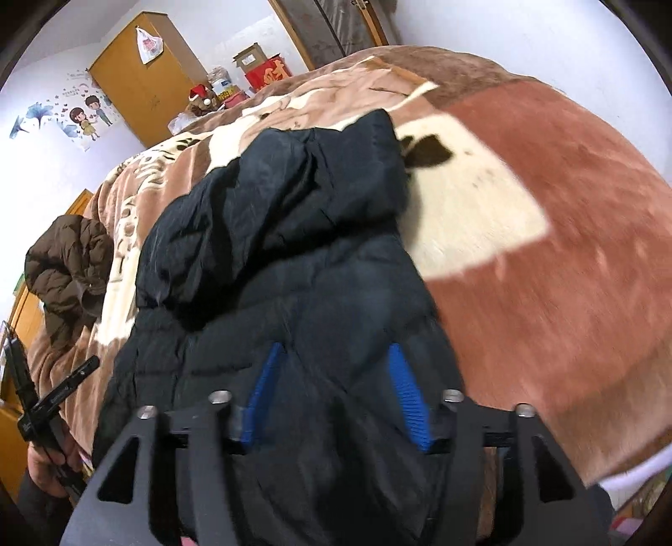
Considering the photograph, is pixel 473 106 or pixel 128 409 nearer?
pixel 128 409

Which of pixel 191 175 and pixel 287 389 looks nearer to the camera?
pixel 287 389

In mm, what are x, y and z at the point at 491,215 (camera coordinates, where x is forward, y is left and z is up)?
(217, -157, 65)

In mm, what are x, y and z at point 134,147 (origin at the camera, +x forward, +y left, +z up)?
(1724, 1967, 1323)

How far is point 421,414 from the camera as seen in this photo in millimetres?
72

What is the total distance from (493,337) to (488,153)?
0.219 m

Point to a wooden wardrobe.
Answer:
(143, 76)

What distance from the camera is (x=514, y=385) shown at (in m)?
0.133

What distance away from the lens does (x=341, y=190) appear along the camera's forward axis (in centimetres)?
23.9

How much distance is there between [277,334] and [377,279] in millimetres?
93

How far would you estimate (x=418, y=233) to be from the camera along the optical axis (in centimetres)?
25.6

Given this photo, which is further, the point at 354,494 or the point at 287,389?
the point at 287,389

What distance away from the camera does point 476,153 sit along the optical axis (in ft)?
0.817

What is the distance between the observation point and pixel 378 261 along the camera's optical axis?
0.209m

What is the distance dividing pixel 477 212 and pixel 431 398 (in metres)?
0.217

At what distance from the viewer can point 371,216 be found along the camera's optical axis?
23.2 centimetres

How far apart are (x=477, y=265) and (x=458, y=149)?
165mm

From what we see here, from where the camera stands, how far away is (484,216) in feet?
0.725
